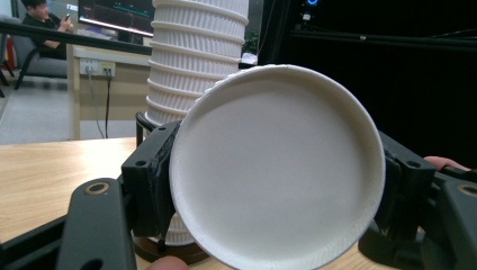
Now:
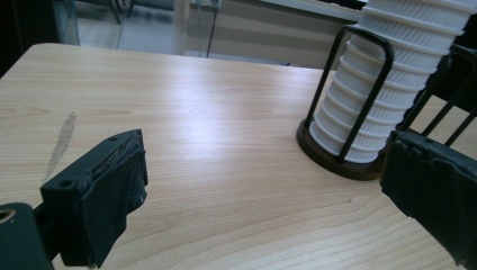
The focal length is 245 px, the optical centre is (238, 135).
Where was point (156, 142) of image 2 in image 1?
out of view
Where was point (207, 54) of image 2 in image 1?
[106, 122]
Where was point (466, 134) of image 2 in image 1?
hidden
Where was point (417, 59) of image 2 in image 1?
hidden
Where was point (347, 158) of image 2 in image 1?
[167, 242]
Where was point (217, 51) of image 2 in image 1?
[116, 117]
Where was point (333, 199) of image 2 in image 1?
out of view
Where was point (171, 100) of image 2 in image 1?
out of view
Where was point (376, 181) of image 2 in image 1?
[205, 260]
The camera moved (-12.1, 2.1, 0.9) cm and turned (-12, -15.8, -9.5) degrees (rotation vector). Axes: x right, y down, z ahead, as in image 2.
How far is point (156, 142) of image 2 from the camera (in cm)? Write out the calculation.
Same point in image 1: out of view, so can't triangulate
Depth by eye: about 23.0 cm
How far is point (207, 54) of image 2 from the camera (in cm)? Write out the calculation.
Same point in image 1: (106, 122)
Lens distortion: small
With the camera's turn undone = (106, 122) rotated by (12, 15.8, 9.5) degrees = (188, 58)
Disparity in x = 188 - 207 = -19 px
Pixels from centre = 188 - 238 = -50 px
Depth = (focal length * move right - pixels from centre * move ahead) / disparity = (245 * (-12.1) - (-50) * 0.9) / (-19) = (-2964.5 - (-45)) / (-19) = -2919.5 / (-19) = 153.7 cm
